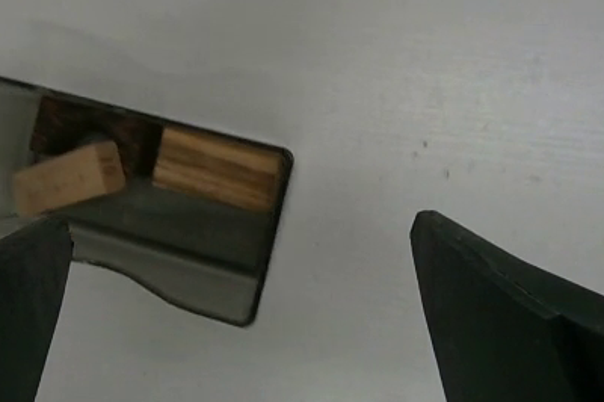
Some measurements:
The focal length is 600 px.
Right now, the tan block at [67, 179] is 0.173 m from the gripper tips.
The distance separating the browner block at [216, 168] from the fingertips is 0.147 m.
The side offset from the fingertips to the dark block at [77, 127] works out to 0.097 m left.
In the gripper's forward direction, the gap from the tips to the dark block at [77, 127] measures 0.143 m.
